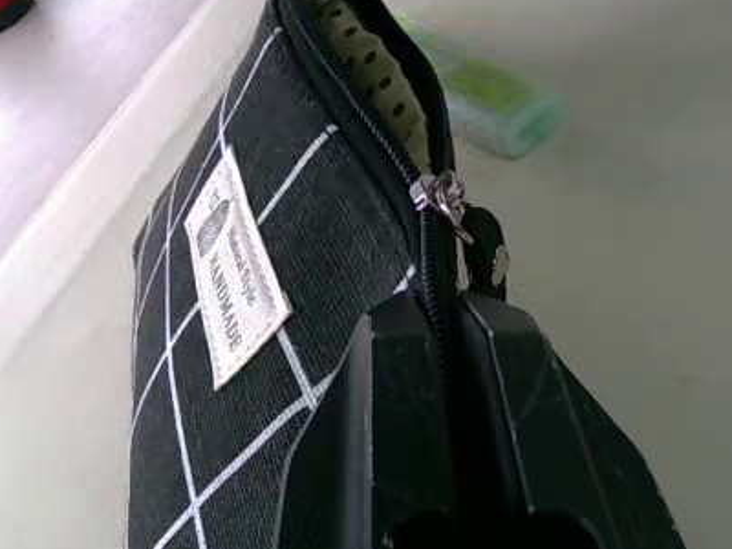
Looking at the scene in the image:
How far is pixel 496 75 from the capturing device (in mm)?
245

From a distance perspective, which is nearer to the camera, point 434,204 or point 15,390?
point 434,204

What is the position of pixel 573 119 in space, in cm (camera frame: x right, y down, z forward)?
(6.7, -5.0, 23.2)

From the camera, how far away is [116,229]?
10.95 inches

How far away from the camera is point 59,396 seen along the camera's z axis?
228mm

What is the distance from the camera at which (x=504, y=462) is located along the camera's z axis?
6.5 centimetres

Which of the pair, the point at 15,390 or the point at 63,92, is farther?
the point at 63,92

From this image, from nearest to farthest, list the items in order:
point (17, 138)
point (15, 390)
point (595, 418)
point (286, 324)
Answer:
point (595, 418) < point (286, 324) < point (15, 390) < point (17, 138)

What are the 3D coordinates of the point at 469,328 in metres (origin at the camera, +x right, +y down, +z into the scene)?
(0.012, 0.007, 0.086)

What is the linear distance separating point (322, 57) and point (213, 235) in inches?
1.97

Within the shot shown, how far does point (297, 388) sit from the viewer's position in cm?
12.3

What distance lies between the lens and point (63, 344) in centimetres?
24.4

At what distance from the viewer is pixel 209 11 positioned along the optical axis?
1.261 ft

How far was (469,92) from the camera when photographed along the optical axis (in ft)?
0.80

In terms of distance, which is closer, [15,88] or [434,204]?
[434,204]

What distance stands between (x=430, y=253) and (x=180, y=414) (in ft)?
0.26

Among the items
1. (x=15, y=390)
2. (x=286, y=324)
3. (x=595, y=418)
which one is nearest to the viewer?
(x=595, y=418)

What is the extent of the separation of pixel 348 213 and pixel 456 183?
2.1 centimetres

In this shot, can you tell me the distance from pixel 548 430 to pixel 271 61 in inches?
4.86

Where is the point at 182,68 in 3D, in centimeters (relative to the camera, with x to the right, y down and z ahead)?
(-8.9, -10.0, 35.1)

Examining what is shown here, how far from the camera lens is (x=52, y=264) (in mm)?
279

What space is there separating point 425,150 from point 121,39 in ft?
1.09

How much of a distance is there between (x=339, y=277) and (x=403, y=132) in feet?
0.10
